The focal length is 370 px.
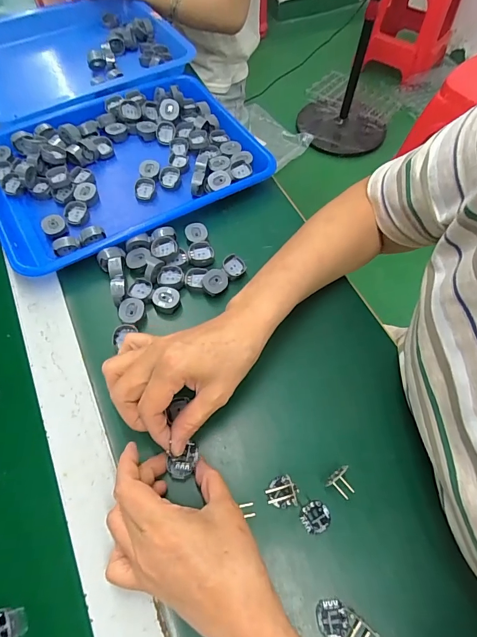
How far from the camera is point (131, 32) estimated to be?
0.60 meters

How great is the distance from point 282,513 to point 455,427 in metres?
0.15

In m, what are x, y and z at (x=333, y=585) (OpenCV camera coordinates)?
(0.073, 0.206, 0.291)

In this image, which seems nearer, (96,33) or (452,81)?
(96,33)

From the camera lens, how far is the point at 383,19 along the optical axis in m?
1.72

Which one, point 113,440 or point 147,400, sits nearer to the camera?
point 147,400

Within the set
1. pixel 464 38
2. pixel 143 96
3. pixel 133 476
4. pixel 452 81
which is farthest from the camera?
pixel 464 38

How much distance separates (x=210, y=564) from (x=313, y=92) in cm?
192.9

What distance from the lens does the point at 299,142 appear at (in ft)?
5.21

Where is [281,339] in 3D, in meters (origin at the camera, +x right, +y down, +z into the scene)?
(0.044, 0.022, 0.385)

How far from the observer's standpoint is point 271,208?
465 mm

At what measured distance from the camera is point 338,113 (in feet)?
5.45

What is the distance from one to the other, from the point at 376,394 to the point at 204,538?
8.06 inches

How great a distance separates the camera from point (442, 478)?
28.4 centimetres

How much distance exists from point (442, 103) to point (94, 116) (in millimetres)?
1091

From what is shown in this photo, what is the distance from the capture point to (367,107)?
5.446 feet

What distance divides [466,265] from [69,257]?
367 mm

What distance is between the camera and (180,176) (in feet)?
1.55

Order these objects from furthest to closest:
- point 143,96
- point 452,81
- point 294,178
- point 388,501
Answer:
1. point 294,178
2. point 452,81
3. point 143,96
4. point 388,501

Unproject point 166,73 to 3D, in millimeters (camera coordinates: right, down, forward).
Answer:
(-109, -366, 558)

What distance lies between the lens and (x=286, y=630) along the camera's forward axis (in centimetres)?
22.7

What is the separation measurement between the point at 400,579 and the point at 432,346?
18.2 centimetres

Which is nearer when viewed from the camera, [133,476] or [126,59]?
[133,476]
